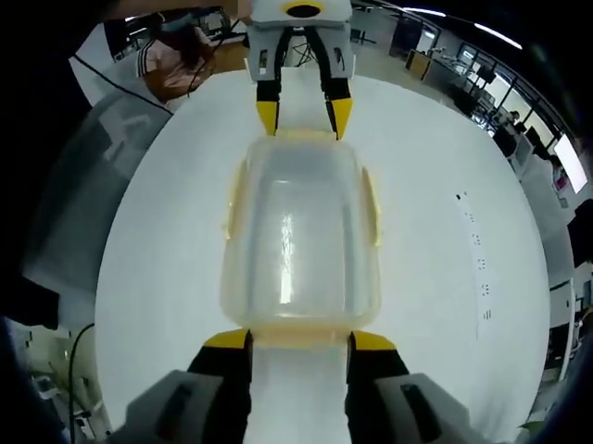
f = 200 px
The camera depth at the spot at (283, 204) is 20.2 centimetres.
Seen from the camera, the spot at (233, 302) lies at a depth of 16.5 centimetres.
Measured from the camera, the spot at (174, 210) is 22.2 centimetres away.
The camera's distance to the spot at (440, 236) is greater than its distance to the spot at (337, 376) by 6.8 centimetres.
The distance from the camera to the spot at (295, 185) is 21.0 centimetres.
Measured from the camera, the spot at (223, 192) is 23.4 centimetres away.
Going straight from the spot at (440, 236) to the spot at (174, 210) covers 37.0 centimetres.
